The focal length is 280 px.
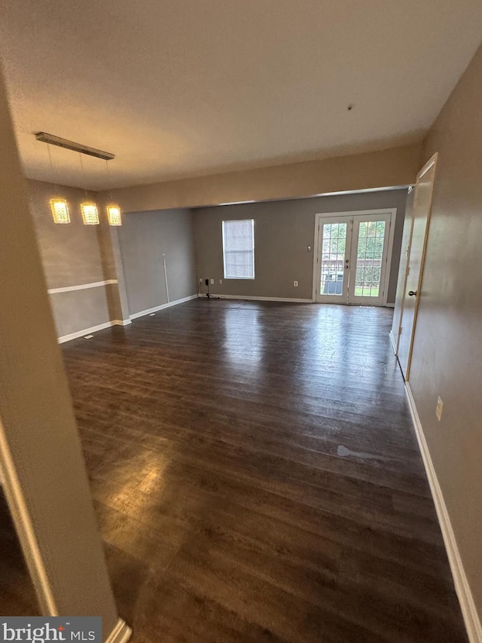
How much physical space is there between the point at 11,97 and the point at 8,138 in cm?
184

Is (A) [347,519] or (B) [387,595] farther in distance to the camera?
(A) [347,519]

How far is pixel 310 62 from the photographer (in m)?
1.61

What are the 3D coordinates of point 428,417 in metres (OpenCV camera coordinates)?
(1.34, 0.69, 2.00)

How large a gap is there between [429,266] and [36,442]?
2.74m

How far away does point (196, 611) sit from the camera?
3.97ft

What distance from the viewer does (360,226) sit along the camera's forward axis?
610 centimetres

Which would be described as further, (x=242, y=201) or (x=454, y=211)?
(x=242, y=201)

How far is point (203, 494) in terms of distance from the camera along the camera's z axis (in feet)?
5.85

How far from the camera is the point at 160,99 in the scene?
1.96 m

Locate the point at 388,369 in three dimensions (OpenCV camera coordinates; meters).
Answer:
(1.77, 0.57, 3.34)

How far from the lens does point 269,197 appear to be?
152 inches

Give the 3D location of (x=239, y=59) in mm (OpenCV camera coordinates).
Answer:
(-8, -1470, 1572)

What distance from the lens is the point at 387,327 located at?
190 inches

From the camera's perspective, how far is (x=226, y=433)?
2.35 metres

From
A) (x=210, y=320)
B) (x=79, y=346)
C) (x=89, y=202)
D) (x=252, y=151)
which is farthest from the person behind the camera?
(x=210, y=320)

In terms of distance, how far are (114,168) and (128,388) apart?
2.83 meters

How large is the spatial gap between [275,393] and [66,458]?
2.26m

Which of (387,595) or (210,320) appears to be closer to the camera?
(387,595)

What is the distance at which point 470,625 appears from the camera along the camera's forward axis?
110cm

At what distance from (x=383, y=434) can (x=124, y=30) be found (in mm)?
3019

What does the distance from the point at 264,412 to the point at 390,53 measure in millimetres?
2643

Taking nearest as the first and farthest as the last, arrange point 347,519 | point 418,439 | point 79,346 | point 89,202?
point 347,519
point 418,439
point 89,202
point 79,346
